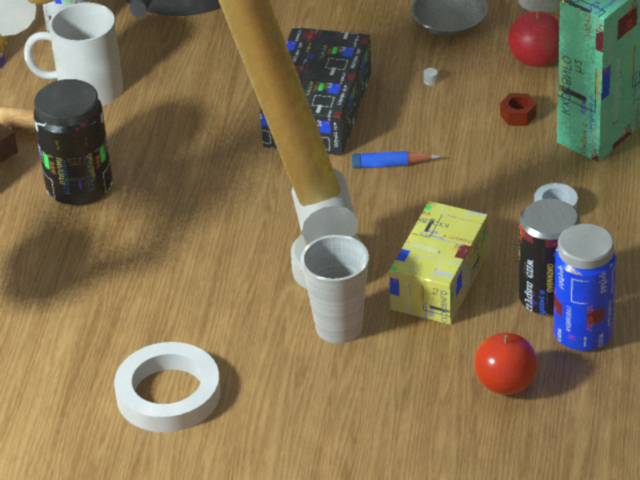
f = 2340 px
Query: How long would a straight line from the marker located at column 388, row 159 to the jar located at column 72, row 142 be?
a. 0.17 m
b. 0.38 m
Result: b. 0.38 m
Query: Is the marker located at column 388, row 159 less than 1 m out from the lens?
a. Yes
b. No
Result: b. No
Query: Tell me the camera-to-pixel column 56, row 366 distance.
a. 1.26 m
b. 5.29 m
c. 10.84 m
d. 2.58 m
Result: d. 2.58 m
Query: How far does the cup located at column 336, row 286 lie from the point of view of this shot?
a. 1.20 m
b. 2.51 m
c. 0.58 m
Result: b. 2.51 m
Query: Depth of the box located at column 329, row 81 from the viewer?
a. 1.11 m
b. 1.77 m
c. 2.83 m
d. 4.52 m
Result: c. 2.83 m
